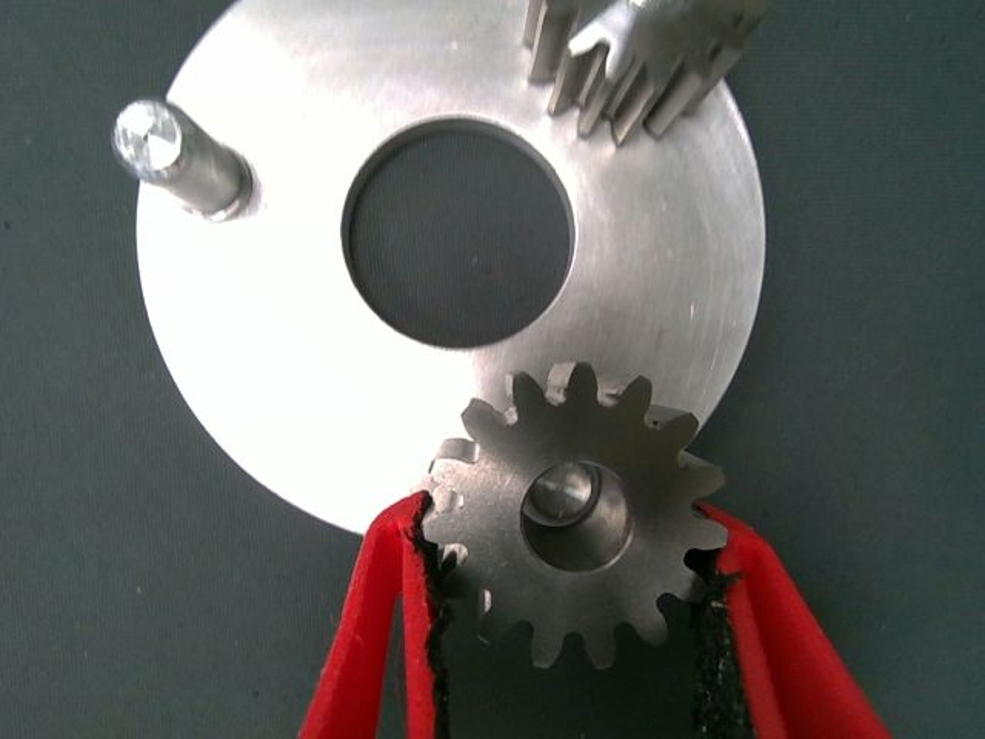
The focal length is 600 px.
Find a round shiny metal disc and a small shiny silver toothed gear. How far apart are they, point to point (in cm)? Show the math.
Round shiny metal disc: at (333, 407), depth ≈ 12.4 cm
Small shiny silver toothed gear: at (565, 516), depth ≈ 9.1 cm
Offset in the image plane ≈ 4.7 cm
Depth offset = 12.4 - 9.1 = 3.3 cm
Straight-line distance = sqrt(offset in the image plane^2 + depth offset^2) = sqrt(4.7^2 + 3.3^2) = 5.7 cm
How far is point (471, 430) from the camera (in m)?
0.080
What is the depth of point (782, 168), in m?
0.136
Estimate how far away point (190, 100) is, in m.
0.120
